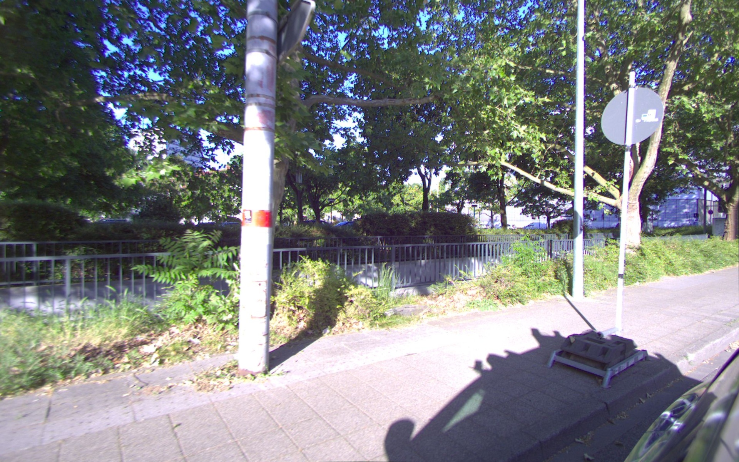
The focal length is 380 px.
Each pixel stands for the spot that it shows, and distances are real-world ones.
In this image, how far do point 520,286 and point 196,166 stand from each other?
34.2 feet

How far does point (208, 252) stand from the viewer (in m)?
4.48

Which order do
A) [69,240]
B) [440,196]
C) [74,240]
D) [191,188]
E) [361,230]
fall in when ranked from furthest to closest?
1. [440,196]
2. [361,230]
3. [191,188]
4. [69,240]
5. [74,240]

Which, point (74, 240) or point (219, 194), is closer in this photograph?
point (74, 240)

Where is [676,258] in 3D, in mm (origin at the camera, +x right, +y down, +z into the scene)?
(8825, 874, 10821)

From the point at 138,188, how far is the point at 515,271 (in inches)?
413

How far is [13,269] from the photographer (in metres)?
8.25

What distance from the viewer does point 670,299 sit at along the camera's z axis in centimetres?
724

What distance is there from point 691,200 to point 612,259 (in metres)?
59.2

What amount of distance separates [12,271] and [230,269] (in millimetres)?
4647

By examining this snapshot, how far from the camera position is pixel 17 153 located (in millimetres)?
11777

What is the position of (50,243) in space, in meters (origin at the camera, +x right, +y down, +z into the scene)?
(-7.16, 0.37, 8.72)

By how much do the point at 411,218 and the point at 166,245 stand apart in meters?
12.4

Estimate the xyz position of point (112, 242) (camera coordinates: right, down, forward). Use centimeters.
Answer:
(-621, 38, 942)

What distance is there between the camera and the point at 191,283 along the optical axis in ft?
14.9

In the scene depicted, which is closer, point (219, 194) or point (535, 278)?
point (535, 278)

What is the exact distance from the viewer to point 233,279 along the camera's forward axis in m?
10.1

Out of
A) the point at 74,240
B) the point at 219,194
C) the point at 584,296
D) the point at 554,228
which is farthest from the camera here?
the point at 219,194

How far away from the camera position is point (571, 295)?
7.38m

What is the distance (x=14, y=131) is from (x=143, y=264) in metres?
12.8

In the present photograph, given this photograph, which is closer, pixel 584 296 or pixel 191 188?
pixel 584 296

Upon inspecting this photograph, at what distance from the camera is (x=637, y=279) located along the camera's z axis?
9419 millimetres

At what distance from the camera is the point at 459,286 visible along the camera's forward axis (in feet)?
24.0
